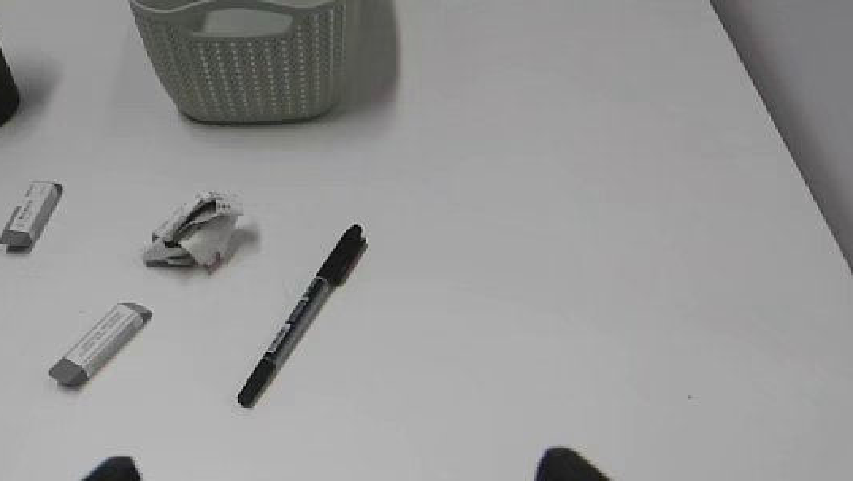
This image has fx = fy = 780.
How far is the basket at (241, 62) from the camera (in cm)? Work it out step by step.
Real size ≈ 13.0 cm
Edges: (151, 61), (349, 61)
Apparent size = 349 − 151 = 198 px
Depth = focal length × real size / apparent size = 780 × 13.0 / 198 = 51.2 cm
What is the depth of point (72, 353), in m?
0.417
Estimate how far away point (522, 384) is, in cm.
40.5
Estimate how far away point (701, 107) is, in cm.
53.8
